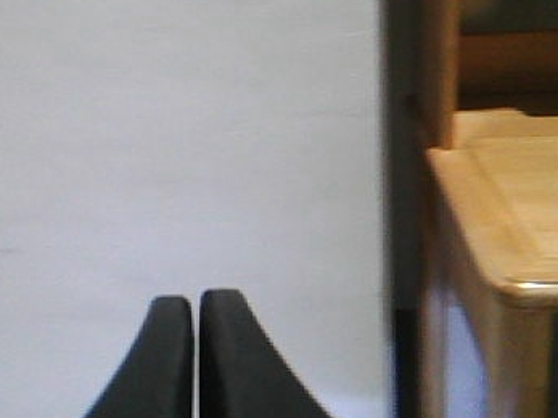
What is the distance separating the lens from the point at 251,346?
10.1 cm

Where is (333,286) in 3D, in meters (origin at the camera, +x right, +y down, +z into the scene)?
(0.065, 0.094, 0.989)

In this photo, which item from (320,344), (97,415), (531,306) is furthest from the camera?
(320,344)

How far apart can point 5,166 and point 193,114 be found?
24.2 centimetres

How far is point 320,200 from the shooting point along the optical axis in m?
0.939

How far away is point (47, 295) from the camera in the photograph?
1.010m

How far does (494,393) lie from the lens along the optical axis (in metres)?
0.685

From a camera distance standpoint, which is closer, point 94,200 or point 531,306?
point 531,306

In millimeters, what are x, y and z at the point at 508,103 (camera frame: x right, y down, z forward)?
(295, -138, 1068)

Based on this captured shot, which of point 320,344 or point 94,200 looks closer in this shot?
point 94,200

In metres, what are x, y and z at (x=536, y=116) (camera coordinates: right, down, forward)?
(0.310, -0.114, 1.008)

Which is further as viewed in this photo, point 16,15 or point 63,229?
point 63,229

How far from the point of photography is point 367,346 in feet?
3.360

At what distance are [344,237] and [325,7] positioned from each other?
27.3cm

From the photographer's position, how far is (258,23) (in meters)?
0.854

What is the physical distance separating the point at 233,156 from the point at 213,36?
14.3 cm

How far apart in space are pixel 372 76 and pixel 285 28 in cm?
10.8

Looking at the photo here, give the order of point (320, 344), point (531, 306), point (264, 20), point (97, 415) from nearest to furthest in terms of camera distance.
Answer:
point (97, 415), point (531, 306), point (264, 20), point (320, 344)

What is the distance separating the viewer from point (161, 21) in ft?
2.808

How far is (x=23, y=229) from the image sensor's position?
97.0 centimetres

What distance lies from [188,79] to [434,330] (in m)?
0.459

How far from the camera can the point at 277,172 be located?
3.039ft

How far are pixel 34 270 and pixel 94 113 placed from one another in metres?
0.232
